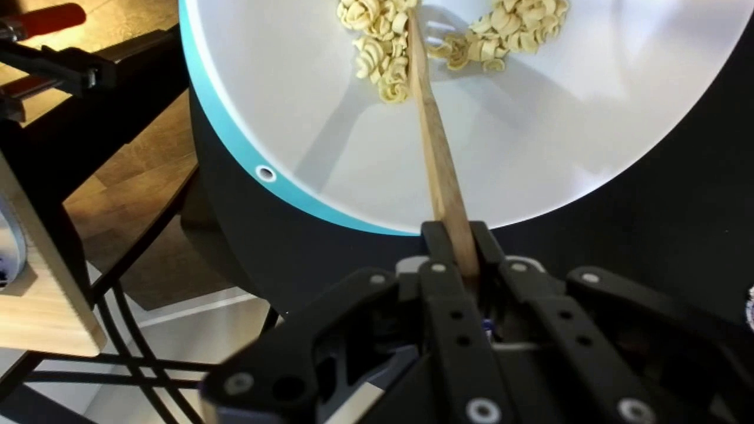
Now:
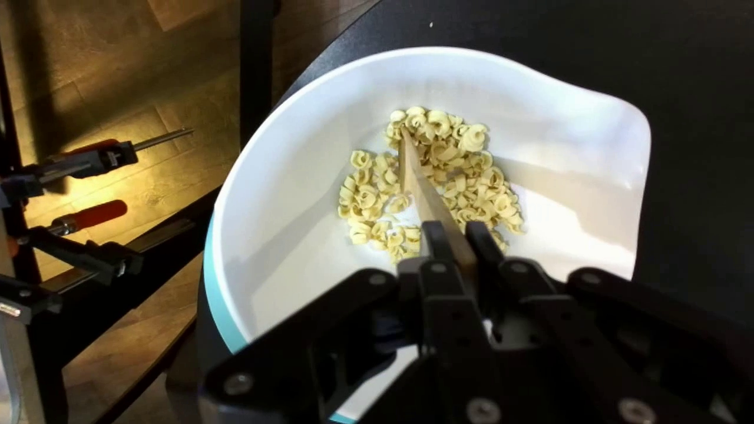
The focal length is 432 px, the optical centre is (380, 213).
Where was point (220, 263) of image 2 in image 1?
[200, 38]
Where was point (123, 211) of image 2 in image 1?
[82, 18]
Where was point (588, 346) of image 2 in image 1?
on the gripper
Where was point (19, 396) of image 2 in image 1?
[17, 222]
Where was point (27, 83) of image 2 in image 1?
out of view
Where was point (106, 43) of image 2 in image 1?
out of view
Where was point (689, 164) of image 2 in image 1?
out of view
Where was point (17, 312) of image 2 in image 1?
out of view
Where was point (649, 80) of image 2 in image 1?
out of view
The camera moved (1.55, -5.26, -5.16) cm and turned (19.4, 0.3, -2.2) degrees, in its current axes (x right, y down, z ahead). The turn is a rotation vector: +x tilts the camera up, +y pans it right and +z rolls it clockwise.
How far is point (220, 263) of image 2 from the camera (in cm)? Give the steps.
Same point in image 1: (200, 38)
Lens distortion: small
With the camera's turn undone = (200, 38) rotated by (-19.4, -0.3, 2.2) degrees = (215, 187)
Disparity in y = 187 - 263 = -76 px
Pixels from centre = 187 - 213 = -26 px
Depth = (focal length * move down - pixels from centre * move ahead) / disparity = (432 * (-5.26) - (-26) * (-5.16)) / (-76) = (-2272.32 - 134.16) / (-76) = -2406.48 / (-76) = 31.7 cm
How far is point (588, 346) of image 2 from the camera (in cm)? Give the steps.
Same point in image 1: it moves with the camera, so can't triangulate
Depth ~ 8.8 cm
